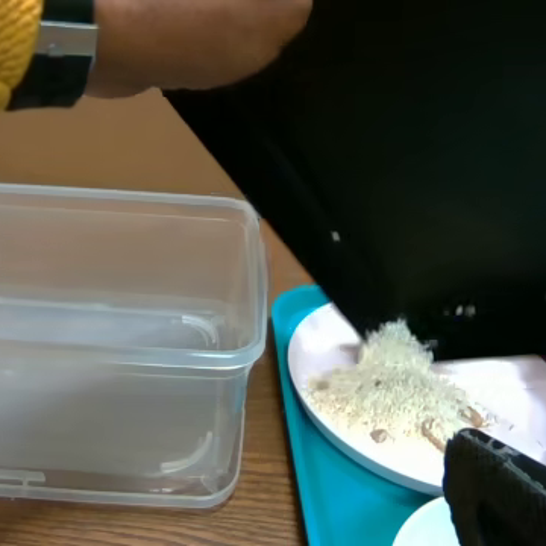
### Which image direction, left or right, takes a centred tool away from the plate at column 530, row 433?
left

### If this image were displayed mirrored, would the part of the black tray at column 484, row 169 show up on the right or left half?
left

